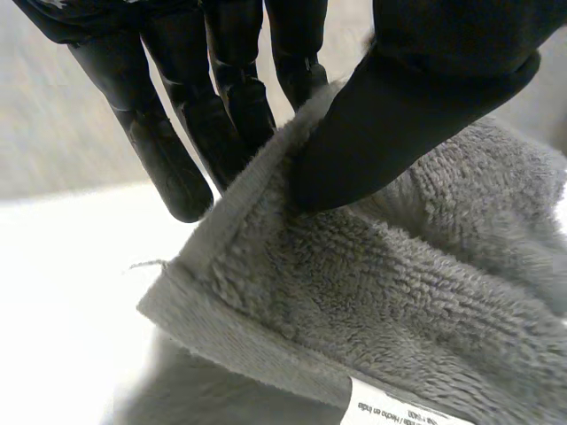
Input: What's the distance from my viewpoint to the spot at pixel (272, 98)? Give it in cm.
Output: 72.8 centimetres
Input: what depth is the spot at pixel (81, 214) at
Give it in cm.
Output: 56.1 centimetres
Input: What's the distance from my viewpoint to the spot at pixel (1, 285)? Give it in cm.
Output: 36.3 centimetres
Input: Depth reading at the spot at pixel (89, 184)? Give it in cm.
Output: 65.3 centimetres
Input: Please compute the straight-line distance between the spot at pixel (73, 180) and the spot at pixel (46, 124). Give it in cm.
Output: 10.4 centimetres
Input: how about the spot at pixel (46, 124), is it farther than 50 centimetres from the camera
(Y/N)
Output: Y
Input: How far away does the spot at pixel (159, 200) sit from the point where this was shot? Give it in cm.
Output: 60.4 centimetres
